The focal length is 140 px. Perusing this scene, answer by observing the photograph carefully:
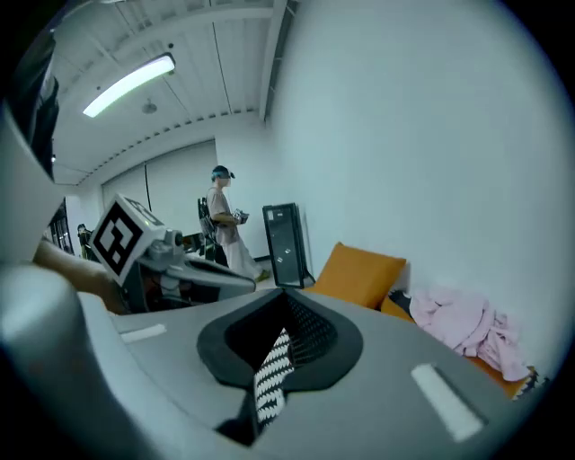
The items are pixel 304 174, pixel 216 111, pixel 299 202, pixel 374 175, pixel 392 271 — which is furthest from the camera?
pixel 216 111

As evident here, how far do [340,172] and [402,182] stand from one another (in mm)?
402

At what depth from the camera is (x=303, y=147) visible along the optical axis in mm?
1141

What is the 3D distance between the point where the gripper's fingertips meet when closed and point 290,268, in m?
1.529

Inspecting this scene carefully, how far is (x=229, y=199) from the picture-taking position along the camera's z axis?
2381 millimetres

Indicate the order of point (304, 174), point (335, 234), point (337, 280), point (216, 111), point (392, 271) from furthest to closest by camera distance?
1. point (216, 111)
2. point (304, 174)
3. point (335, 234)
4. point (337, 280)
5. point (392, 271)

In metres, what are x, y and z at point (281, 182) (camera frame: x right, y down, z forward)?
(-0.100, -0.724, 2.127)

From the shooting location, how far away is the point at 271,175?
2.415m

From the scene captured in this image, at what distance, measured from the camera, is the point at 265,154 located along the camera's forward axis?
7.696 feet

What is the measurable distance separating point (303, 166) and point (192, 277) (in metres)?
1.306

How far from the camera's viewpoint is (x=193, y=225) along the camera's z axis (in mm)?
2498

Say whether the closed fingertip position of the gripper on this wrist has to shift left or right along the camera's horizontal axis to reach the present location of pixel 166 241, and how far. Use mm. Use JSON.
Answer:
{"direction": "left", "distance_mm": 152}

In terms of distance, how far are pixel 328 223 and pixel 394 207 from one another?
588 mm

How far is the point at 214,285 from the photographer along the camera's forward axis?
138 mm

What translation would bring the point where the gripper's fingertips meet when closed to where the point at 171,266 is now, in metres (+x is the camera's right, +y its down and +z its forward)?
(-0.135, -0.006, 0.025)

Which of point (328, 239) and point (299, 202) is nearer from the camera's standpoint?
point (328, 239)

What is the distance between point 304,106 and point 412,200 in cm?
112.3

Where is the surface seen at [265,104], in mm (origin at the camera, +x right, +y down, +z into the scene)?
(-368, -2031, 1773)

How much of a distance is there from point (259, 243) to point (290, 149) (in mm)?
1760

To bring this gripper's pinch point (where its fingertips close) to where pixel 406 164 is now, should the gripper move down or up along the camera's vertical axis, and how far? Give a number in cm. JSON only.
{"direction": "up", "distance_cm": 26.7}

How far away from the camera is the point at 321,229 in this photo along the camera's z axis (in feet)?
3.815

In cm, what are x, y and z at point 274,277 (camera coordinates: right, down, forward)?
(-17.3, 64.3, 169.8)

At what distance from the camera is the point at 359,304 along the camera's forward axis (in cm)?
44.5

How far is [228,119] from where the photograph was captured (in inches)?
82.81

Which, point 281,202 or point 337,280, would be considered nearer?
point 337,280

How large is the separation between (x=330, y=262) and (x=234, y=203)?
2.185 m

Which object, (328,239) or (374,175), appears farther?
(328,239)
